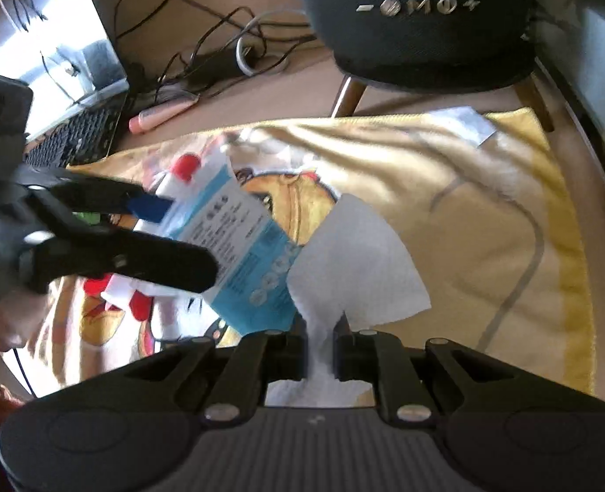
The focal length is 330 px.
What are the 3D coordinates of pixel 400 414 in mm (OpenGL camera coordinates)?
(18, -32, -54)

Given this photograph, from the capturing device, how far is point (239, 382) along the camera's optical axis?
65 mm

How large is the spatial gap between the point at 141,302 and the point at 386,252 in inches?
8.02

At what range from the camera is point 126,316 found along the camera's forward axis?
0.246 metres

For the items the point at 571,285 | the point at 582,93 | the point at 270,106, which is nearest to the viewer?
the point at 571,285

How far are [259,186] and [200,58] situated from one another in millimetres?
329

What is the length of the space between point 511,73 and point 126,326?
366 millimetres

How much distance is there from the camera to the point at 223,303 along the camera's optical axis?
152 millimetres

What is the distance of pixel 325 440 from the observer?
0.049 metres

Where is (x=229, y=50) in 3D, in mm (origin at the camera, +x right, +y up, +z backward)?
(-117, 300, -431)

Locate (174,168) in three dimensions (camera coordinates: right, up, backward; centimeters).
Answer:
(-12.5, 7.4, -29.5)

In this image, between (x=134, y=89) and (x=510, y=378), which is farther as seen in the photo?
(x=134, y=89)

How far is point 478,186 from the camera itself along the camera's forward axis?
20.4 centimetres

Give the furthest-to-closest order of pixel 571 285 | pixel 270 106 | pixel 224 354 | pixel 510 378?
pixel 270 106 > pixel 571 285 > pixel 224 354 > pixel 510 378

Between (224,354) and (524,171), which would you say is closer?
(224,354)

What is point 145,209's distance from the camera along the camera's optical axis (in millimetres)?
181

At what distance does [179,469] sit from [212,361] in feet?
0.134

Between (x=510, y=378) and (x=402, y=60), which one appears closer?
(x=510, y=378)

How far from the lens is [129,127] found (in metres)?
0.475

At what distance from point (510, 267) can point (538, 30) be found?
29.9 centimetres

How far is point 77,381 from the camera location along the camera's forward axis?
0.731 feet

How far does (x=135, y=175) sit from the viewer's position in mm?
370
